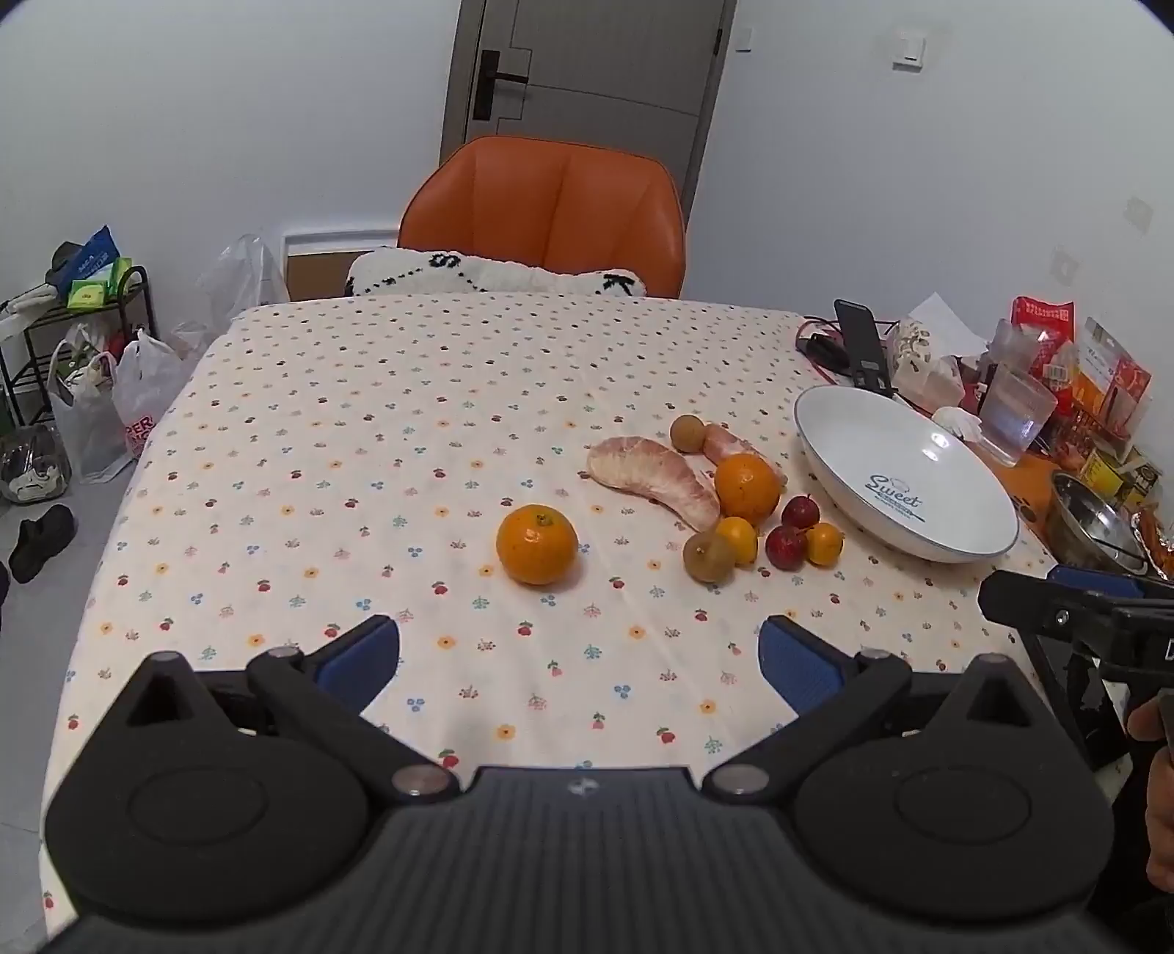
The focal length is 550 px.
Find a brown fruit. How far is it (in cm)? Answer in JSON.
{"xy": [706, 555], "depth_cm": 27.4}
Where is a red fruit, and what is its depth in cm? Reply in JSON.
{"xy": [784, 541], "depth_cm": 29.6}
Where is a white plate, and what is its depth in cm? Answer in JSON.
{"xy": [890, 468], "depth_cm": 40.5}
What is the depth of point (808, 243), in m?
1.259
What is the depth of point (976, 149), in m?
0.714
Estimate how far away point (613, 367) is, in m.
0.466
